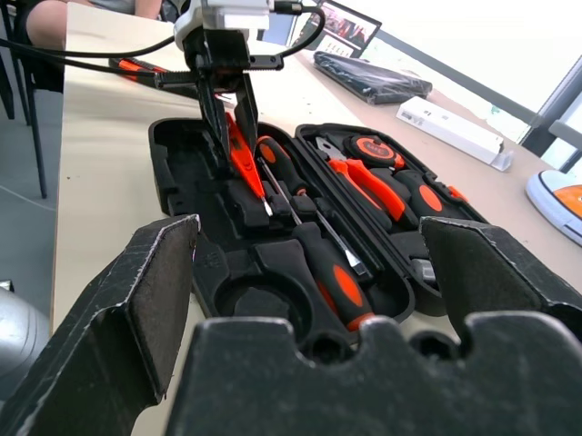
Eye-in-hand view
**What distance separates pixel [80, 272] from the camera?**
22 centimetres

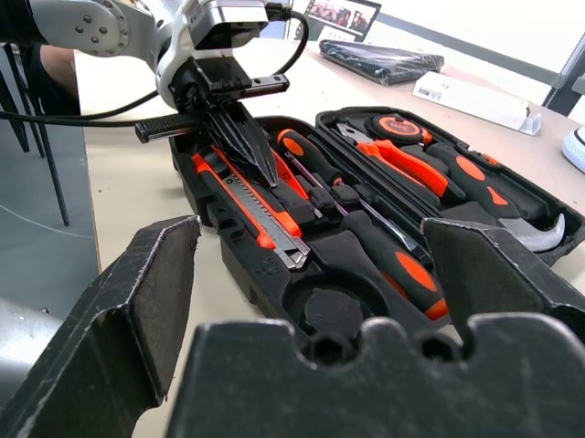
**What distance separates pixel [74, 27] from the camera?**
27 centimetres

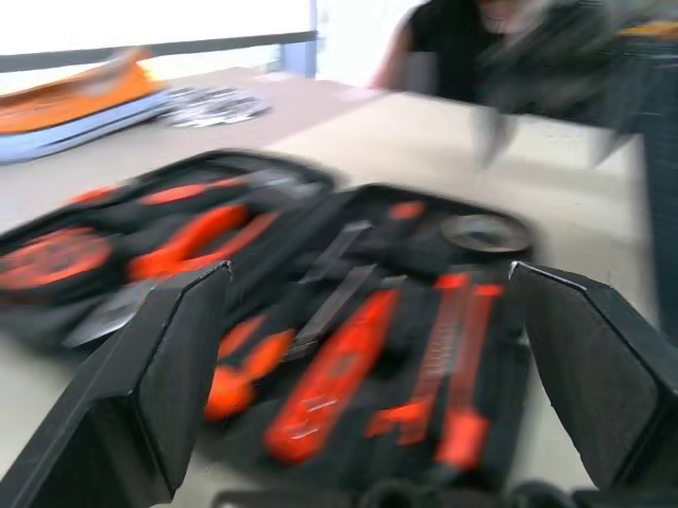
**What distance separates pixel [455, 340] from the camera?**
19 centimetres

